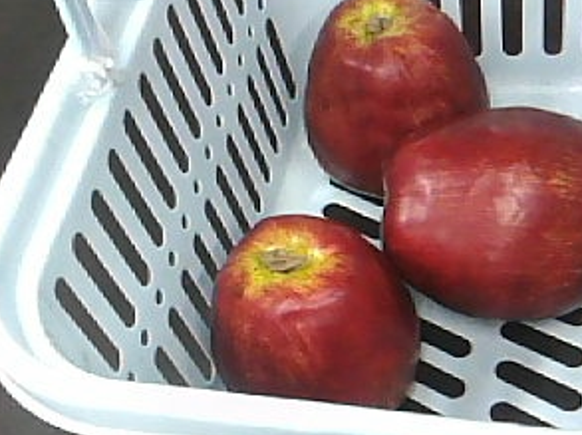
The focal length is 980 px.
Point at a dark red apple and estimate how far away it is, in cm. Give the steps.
Position in the image: (503, 199)
Edges: (501, 108), (501, 316)
Apparent size = 316 - 108 = 208 px
True size ≈ 6.9 cm
Distance from the camera = focal length * true size / apparent size = 980 * 6.9 / 208 = 32.5 cm
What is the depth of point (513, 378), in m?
0.354
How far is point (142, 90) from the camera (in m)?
0.338
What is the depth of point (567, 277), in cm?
30.9
